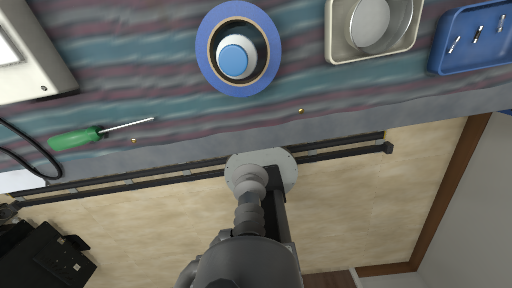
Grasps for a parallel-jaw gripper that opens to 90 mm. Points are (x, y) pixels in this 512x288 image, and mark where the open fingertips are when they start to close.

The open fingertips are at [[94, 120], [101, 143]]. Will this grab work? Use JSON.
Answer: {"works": true}

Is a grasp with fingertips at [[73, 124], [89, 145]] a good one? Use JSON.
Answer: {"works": true}

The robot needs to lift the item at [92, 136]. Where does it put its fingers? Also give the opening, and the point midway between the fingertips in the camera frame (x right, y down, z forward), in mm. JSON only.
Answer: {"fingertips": [[81, 114], [110, 148]], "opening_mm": 68, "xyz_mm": [-272, -20, 309]}

